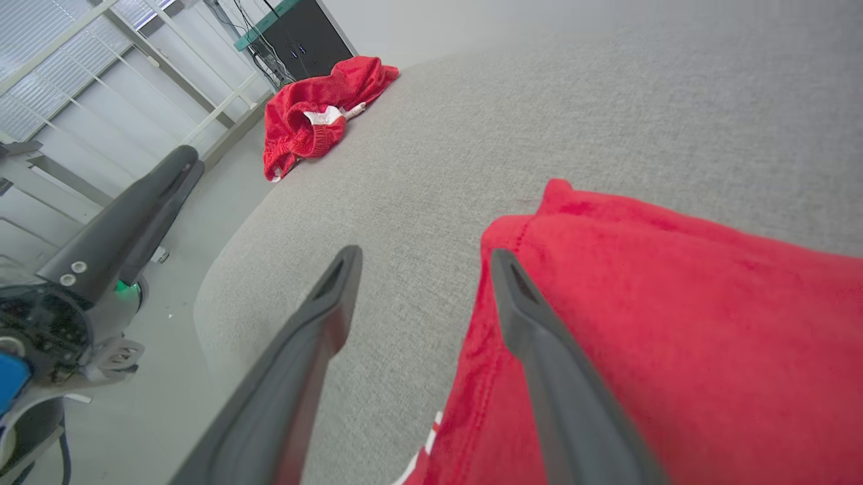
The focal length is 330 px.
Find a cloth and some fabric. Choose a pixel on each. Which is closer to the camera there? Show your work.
Cloth: pixel (315, 103), depth ≈ 44.1 cm
Fabric: pixel (690, 113), depth ≈ 17.6 cm
Comparison: 17.6 < 44.1
Answer: fabric
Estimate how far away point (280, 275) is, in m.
0.309
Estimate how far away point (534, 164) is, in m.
0.212
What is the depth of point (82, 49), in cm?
209.5
